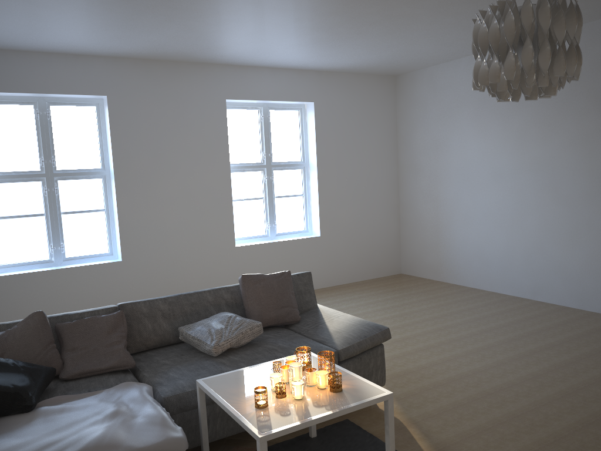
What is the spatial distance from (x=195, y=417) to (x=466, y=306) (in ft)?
12.2

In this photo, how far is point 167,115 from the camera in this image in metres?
5.65

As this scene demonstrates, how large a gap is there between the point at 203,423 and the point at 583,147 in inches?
176

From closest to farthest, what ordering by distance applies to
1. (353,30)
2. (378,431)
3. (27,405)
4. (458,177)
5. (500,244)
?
(27,405) → (378,431) → (353,30) → (500,244) → (458,177)

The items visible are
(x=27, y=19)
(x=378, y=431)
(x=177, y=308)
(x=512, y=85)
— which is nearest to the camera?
(x=512, y=85)

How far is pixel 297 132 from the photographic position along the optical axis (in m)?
6.79

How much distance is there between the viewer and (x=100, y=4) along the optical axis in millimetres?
3740

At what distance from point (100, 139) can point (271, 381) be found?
13.3 ft

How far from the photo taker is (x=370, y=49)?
554cm

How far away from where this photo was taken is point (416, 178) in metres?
7.10

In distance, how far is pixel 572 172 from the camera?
521 cm

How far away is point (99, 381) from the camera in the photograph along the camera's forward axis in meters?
2.86

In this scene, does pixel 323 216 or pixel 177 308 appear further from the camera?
pixel 323 216

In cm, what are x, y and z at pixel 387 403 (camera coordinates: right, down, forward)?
(39, 76, 235)

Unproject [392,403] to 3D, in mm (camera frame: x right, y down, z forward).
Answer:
(418, 765, 2352)

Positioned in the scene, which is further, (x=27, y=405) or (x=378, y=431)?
(x=378, y=431)

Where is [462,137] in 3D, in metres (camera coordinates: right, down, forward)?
(1.97, -1.17, 6.35)

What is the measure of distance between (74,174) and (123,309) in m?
2.63

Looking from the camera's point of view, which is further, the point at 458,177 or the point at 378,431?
the point at 458,177

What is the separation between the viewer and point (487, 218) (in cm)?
615

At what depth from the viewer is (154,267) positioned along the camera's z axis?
5.69 metres

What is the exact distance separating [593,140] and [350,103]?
2.98 metres

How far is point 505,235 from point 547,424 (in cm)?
328
